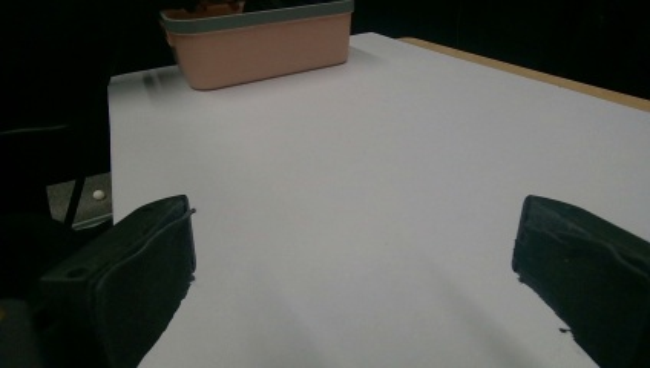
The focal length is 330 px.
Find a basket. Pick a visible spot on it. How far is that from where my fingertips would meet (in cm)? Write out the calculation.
Where the fingertips would meet: at (350, 203), depth: about 11.2 cm
Basket: at (262, 37), depth: about 43.2 cm
Ahead = object depth - fingertip depth = 43.2 - 11.2 = 32.0 cm
Right of the fingertips: about -8.9 cm
Down from the fingertips: about -19.7 cm
Total distance = sqrt(ahead^2 + right^2 + down^2) = sqrt(32.0^2 + (-8.9)^2 + (-19.7)^2) = 38.6 cm
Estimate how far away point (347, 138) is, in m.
0.329
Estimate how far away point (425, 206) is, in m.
0.243
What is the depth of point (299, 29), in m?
0.449
